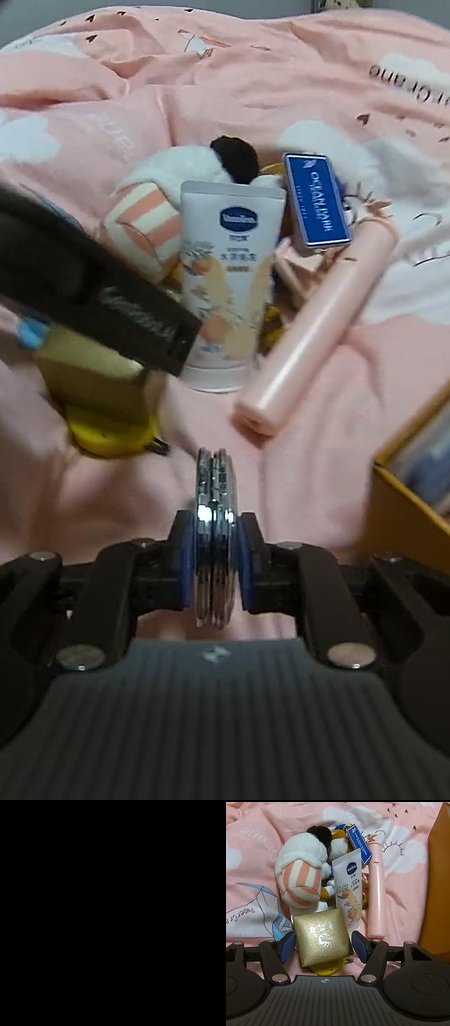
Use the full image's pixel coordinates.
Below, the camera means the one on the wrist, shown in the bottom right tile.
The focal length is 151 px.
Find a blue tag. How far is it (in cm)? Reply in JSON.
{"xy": [359, 844], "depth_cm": 21.6}
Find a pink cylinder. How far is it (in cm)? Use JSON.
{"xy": [376, 895], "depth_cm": 22.0}
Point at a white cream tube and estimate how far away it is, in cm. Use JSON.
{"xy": [349, 889], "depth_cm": 18.3}
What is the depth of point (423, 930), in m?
0.21
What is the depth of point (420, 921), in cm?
21.6
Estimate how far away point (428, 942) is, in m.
0.18
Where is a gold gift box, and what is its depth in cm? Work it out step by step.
Pixel: (323, 939)
Endpoints: (315, 912), (328, 963)
Size in pixels = sqrt((328 - 315)^2 + (963 - 912)^2) = 53 px
Actual size: about 5.5 cm
Depth = focal length * actual size / size in pixels = 151 * 5.5 / 53 = 15.7 cm
